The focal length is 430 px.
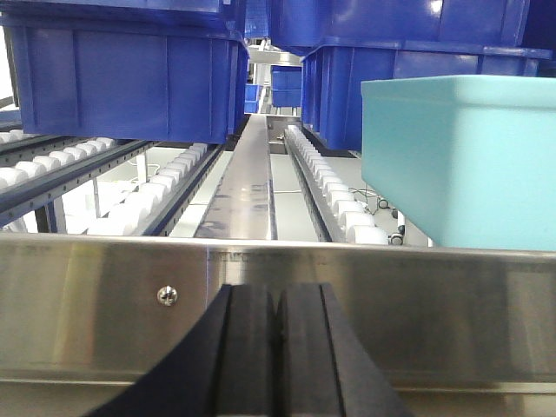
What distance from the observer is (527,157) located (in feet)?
0.771

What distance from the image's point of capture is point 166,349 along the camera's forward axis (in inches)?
8.07

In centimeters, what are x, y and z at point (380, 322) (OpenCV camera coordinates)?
(5.4, 6.4, 20.7)

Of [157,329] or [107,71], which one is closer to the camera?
[157,329]

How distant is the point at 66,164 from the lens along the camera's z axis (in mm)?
534

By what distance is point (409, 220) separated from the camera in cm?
32.8

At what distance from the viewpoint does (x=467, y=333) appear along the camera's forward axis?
208 mm

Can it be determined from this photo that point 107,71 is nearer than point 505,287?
No

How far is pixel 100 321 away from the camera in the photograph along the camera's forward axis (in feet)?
0.666

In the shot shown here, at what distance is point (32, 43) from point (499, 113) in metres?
0.633

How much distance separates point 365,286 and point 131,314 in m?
0.112

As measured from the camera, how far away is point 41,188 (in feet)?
1.465

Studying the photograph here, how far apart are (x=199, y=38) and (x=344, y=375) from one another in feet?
2.034

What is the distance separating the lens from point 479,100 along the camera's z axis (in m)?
0.232

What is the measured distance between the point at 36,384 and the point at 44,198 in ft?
0.924

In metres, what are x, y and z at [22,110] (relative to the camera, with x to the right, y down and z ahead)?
(-0.370, -0.118, 0.651)

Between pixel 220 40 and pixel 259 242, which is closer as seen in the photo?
pixel 259 242

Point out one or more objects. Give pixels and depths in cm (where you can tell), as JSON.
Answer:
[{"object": "rail", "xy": [86, 303], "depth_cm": 20.3}, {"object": "steel divider", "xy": [252, 182]}, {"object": "roller lanes", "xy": [330, 188], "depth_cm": 45.7}]
